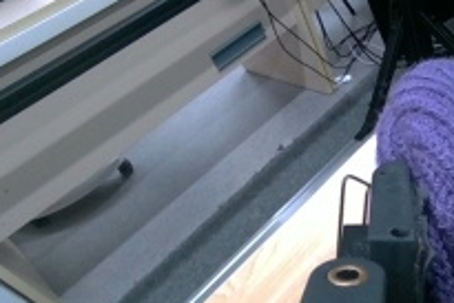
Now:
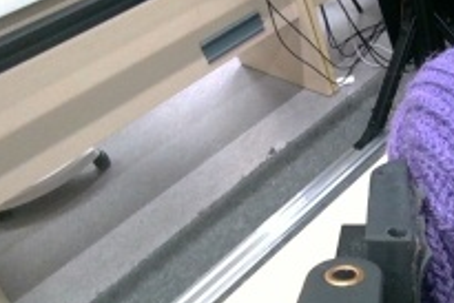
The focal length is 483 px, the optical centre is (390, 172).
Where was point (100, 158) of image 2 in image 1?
[124, 165]
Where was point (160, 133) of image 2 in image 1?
[176, 139]
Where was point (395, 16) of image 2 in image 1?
[384, 17]
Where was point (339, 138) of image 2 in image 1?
[341, 131]
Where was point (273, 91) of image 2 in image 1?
[277, 93]
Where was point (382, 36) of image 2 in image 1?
[374, 35]
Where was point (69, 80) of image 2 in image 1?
[99, 95]
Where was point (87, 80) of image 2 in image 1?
[114, 94]
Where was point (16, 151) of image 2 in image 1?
[58, 160]
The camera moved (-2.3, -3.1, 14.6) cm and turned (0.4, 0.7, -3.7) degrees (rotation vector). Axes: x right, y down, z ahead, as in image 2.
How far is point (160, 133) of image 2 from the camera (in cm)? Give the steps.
Same point in image 1: (176, 139)
Lens distortion: small
Corrected for the turn = (176, 139) rotated by (-0.4, -0.7, 3.7) degrees = (172, 128)
Shift in x = 172 − 160 = 12 px
Pixels from centre = 172 − 390 = -218 px
Depth = (focal length × move right − pixels from centre × move ahead) ÷ shift = (483 × (-2.3) − (-218) × 14.6) ÷ 12 = (-1110.9 − (-3182.8)) ÷ 12 = 2071.9 ÷ 12 = 172.7 cm
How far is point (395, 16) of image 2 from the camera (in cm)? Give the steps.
Same point in image 1: (384, 17)
Lens distortion: small
Corrected for the turn = (384, 17) rotated by (-0.4, -0.7, 3.7) degrees = (388, 20)
Shift in x = 388 − 395 = -7 px, too small to triangulate
Depth by eye ≈ 168.0 cm
